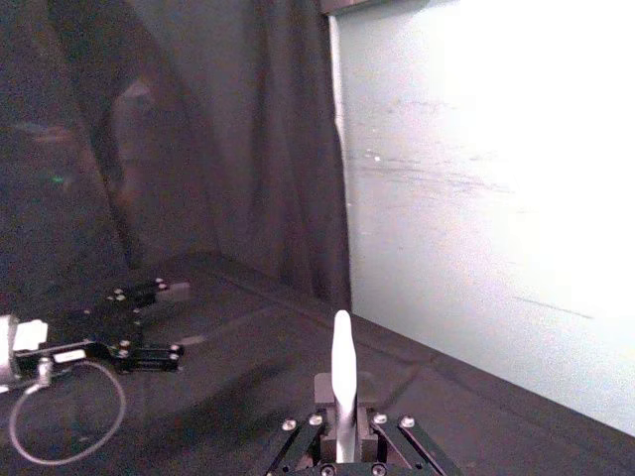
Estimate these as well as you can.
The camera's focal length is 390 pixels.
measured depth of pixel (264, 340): 53.9 cm
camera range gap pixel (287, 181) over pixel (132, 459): 53.4 cm
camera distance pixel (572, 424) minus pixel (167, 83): -38.7 cm
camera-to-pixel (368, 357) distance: 48.6 cm
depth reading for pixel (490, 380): 42.9 cm
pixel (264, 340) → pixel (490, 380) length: 28.7 cm
